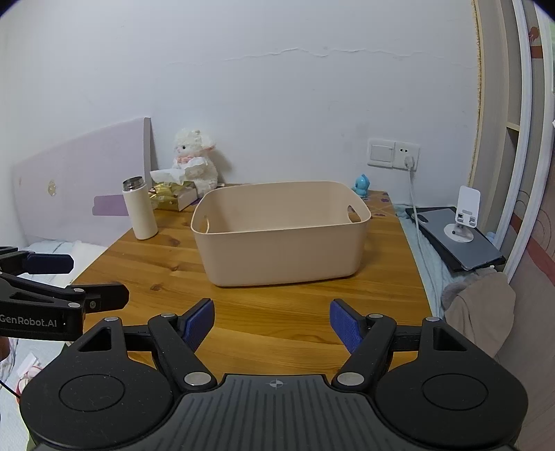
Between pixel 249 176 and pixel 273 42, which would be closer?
pixel 273 42

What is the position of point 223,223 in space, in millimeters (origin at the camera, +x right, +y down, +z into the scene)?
(-124, -42, 563)

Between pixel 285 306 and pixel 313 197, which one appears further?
pixel 313 197

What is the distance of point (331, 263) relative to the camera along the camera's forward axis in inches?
16.48

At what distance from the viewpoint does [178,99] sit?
761mm

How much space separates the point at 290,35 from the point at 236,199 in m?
0.550

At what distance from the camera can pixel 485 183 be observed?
0.683 m

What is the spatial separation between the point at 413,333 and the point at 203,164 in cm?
79.5

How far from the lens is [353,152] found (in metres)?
0.774

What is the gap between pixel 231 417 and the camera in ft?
0.144

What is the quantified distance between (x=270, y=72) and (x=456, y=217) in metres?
0.685

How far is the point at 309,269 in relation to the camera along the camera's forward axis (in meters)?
0.421

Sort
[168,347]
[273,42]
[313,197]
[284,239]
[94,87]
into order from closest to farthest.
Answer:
[168,347], [284,239], [313,197], [273,42], [94,87]

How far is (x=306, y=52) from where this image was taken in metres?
0.622

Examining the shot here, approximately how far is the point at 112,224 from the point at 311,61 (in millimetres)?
998

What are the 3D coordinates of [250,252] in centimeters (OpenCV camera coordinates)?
(-4.3, 1.5, 38.9)

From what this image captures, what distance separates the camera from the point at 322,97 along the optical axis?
69.4 cm
